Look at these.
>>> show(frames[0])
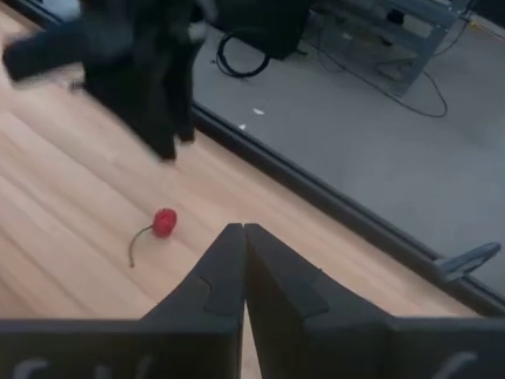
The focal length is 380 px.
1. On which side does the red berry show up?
left
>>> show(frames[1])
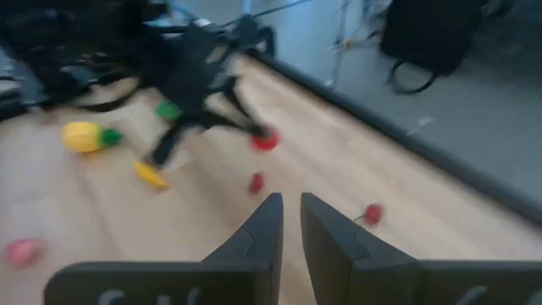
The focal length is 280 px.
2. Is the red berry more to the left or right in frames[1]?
right
